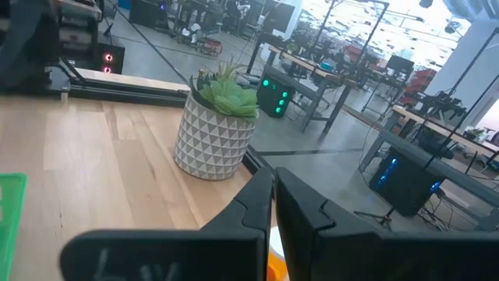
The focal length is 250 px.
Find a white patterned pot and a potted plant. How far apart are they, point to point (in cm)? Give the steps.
White patterned pot: pixel (214, 136), depth ~ 41.1 cm
Potted plant: pixel (221, 110), depth ~ 39.7 cm
Difference in the image plane ~ 4.2 cm
Depth difference = 41.1 - 39.7 = 1.4 cm
Total distance = sqrt(difference in the image plane**2 + depth difference**2) = sqrt(4.2**2 + 1.4**2) = 4.4 cm
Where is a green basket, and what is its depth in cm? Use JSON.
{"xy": [12, 180], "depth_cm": 25.0}
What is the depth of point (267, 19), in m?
3.855
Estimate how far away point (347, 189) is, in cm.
264.0
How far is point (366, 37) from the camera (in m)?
4.228
